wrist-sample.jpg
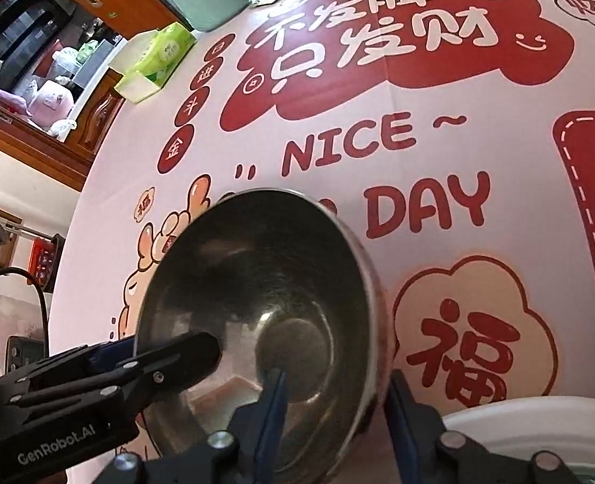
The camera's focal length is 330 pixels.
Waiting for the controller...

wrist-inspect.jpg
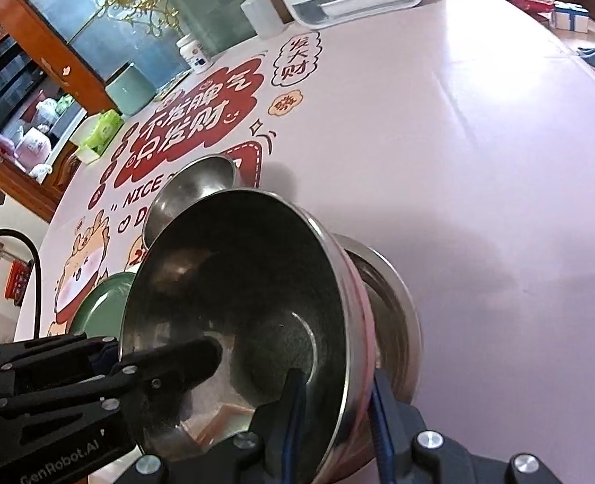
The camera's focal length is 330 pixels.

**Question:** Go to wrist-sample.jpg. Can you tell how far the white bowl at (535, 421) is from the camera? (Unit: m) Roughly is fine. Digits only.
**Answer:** 0.08

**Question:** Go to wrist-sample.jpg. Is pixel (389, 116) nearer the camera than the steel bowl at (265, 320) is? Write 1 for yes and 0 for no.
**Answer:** 0

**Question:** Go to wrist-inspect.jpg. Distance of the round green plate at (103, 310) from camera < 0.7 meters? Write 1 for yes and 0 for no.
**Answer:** 1

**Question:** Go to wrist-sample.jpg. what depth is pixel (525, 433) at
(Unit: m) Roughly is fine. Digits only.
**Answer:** 0.08

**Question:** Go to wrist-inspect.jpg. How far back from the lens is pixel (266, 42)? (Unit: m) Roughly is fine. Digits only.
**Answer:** 0.60

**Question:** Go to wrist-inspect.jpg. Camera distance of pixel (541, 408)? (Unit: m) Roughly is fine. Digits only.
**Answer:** 0.13

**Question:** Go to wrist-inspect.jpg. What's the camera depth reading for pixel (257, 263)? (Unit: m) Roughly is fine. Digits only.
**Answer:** 0.15

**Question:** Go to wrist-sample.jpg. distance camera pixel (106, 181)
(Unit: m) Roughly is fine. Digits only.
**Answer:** 0.43

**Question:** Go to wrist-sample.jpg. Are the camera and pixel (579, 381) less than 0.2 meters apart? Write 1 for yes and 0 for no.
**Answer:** 1

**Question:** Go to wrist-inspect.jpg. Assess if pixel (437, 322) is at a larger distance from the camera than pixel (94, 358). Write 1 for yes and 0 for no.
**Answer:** 1

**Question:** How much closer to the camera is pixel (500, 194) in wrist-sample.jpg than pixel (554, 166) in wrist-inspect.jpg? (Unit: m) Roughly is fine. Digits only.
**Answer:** 0.06

